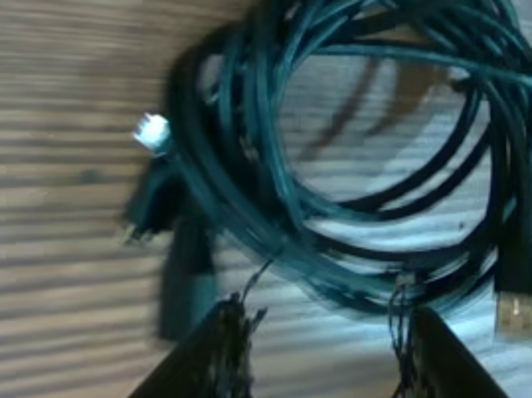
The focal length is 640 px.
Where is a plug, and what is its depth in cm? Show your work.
Location: (523, 258)
Edge pixels: (520, 244), (520, 341)
Size in pixels = 341 - 244 = 97 px
True size ≈ 2.9 cm
Distance from the camera = focal length × true size / size in pixels = 640 × 2.9 / 97 = 19.1 cm
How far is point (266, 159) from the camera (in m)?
0.18
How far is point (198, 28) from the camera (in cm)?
19.7
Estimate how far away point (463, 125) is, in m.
0.24
